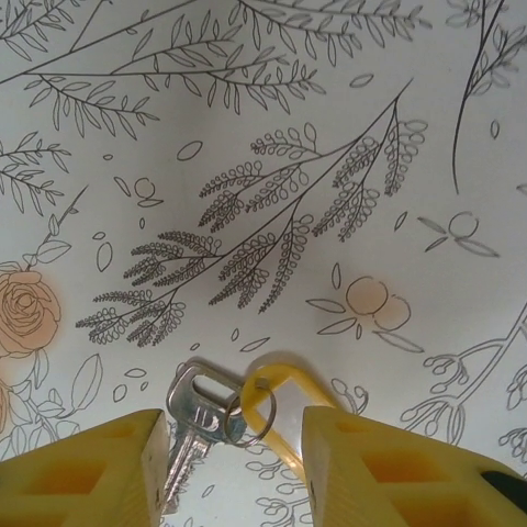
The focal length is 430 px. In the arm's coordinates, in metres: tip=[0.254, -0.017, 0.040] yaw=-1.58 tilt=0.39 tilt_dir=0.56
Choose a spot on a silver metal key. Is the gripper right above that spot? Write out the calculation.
Silver metal key: at (198, 412)
Spot straight below the gripper: (255, 377)
Gap right in the image ≈ -0.017 m
Gap up in the image ≈ -0.013 m
Image right, in the arm's axes = (cos(yaw), sin(yaw)) = (cos(-1.58), sin(-1.58)) = (-0.009, -1.000)
Image up, in the arm's axes = (-sin(yaw), cos(yaw)) = (1.000, -0.009)
Move = gap right × image right + gap up × image up = -0.017 × (-0.009, -1.000) + (-0.013) × (1.000, -0.009) = (-0.013, 0.017) m
Target = tip + move = (0.254, -0.017) + (-0.013, 0.017) = (0.241, 0.000) m
Length of the move = √((-0.013)² + 0.017²) = 0.021 m
Lined up (within 0.02 m)? 0.021 ≥ 0.02, so no
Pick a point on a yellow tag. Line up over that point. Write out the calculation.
Yellow tag: at (295, 390)
Spot straight below the gripper: (255, 377)
Gap right in the image ≈ 0.012 m
Gap up in the image ≈ -0.004 m
Image right, in the arm's axes = (cos(yaw), sin(yaw)) = (cos(-1.58), sin(-1.58)) = (-0.009, -1.000)
Image up, in the arm's axes = (-sin(yaw), cos(yaw)) = (1.000, -0.009)
Move = gap right × image right + gap up × image up = 0.012 × (-0.009, -1.000) + (-0.004) × (1.000, -0.009) = (-0.004, -0.012) m
Target = tip + move = (0.254, -0.017) + (-0.004, -0.012) = (0.250, -0.029) m
Length of the move = √((-0.004)² + (-0.012)²) = 0.013 m
Lined up before moving (within 0.02 m)? 0.013 < 0.02, so yes
